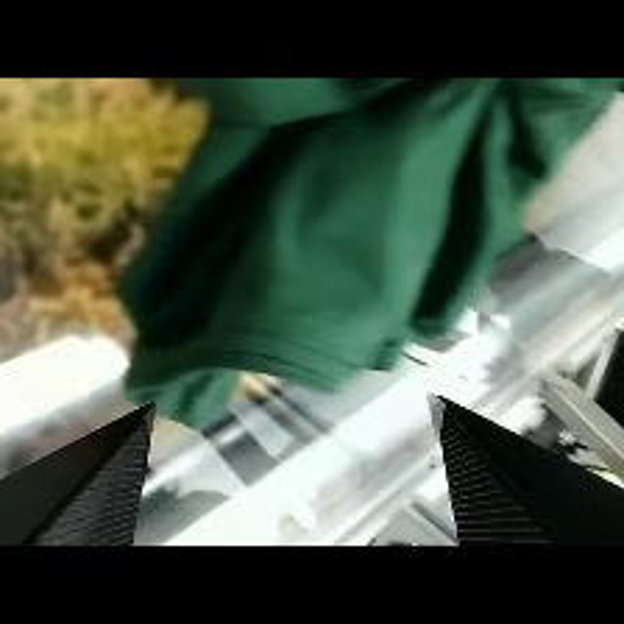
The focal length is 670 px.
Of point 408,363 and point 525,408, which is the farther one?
point 525,408

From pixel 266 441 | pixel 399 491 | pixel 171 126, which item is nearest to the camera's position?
pixel 171 126

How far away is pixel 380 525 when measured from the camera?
434mm

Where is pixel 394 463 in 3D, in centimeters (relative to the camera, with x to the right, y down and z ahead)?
(6.6, 9.0, 42.8)

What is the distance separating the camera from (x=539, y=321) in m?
0.496

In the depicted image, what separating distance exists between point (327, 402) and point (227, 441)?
0.065m

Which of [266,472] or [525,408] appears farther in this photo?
[525,408]

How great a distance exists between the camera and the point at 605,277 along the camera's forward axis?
1.847 ft

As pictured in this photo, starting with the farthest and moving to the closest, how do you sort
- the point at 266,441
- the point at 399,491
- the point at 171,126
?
the point at 399,491, the point at 266,441, the point at 171,126

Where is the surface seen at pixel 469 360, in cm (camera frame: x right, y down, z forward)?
(11.7, 2.5, 43.9)

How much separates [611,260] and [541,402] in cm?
13.1

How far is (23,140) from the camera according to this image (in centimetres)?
17.7

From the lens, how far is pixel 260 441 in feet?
1.038

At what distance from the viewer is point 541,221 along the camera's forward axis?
43.7 centimetres

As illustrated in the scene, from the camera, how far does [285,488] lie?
34.8cm

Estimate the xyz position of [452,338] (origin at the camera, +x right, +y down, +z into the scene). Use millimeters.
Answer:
(98, 10, 408)

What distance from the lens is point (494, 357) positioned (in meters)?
0.468

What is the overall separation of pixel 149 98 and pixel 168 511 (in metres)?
0.178

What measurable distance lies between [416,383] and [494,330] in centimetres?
8.3

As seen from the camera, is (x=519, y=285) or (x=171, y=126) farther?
(x=519, y=285)

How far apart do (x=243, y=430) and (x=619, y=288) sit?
45.3 cm

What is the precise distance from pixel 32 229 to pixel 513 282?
0.336 m

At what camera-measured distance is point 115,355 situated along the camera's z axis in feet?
0.773
